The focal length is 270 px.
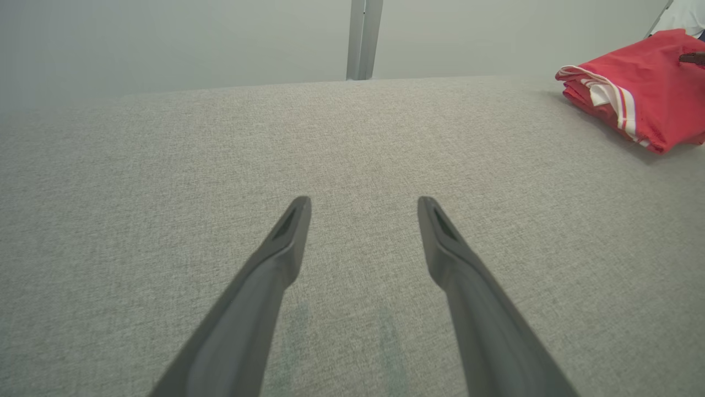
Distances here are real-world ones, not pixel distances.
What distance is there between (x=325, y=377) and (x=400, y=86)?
1.173 ft

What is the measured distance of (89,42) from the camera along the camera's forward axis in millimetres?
465

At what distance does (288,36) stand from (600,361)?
2.216 feet

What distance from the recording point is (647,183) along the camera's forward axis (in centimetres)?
26.8

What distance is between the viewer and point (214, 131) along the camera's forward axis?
0.253 meters

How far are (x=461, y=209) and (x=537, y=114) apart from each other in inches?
9.22

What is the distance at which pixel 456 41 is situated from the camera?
71.3 cm

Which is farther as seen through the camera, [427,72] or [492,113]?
[427,72]

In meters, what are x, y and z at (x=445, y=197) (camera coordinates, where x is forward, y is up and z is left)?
(0.216, -0.007, -0.075)

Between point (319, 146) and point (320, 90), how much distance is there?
13.8 cm

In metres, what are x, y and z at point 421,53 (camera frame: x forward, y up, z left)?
(0.707, 0.359, -0.183)

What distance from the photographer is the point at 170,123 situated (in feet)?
0.848

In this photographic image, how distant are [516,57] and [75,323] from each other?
3.427 feet

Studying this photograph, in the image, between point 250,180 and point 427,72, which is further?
point 427,72

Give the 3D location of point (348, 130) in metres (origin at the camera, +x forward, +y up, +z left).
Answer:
(0.273, 0.059, 0.004)

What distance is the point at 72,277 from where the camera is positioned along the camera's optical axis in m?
0.146

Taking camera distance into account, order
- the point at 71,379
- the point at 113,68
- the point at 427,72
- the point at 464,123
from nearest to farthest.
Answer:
1. the point at 71,379
2. the point at 464,123
3. the point at 113,68
4. the point at 427,72

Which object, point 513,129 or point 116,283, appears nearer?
point 116,283

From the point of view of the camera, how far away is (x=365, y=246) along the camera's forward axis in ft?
0.586

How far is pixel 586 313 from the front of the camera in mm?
165

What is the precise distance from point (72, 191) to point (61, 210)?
0.019 metres

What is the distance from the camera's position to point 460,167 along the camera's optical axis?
0.802ft

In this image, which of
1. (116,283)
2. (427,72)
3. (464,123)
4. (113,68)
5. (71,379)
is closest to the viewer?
(71,379)
